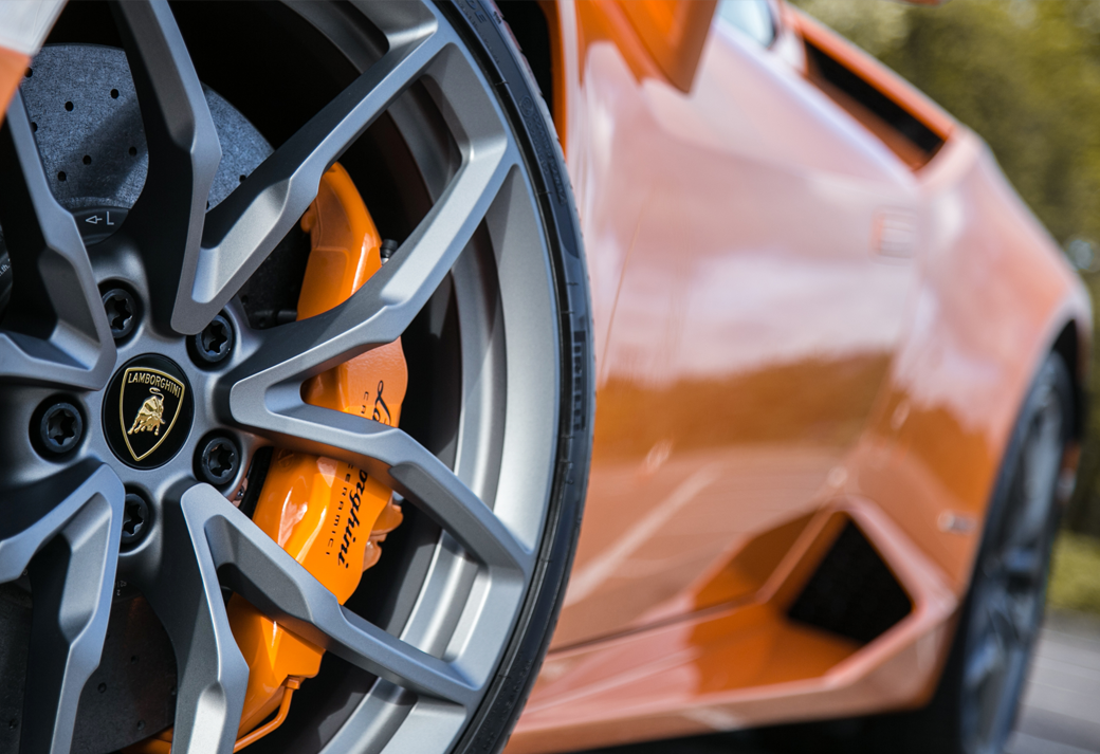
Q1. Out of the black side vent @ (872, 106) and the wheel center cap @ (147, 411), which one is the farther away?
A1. I think the black side vent.

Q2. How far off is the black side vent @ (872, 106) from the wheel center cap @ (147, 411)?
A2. Around 118.6 cm.

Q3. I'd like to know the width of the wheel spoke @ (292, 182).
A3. 3.7 cm, roughly.

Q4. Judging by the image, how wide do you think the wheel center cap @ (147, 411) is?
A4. My estimate is 6.9 cm.

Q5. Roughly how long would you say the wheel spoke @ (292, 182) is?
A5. About 24.8 cm.

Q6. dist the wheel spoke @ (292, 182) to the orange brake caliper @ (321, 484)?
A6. About 20.4 cm.

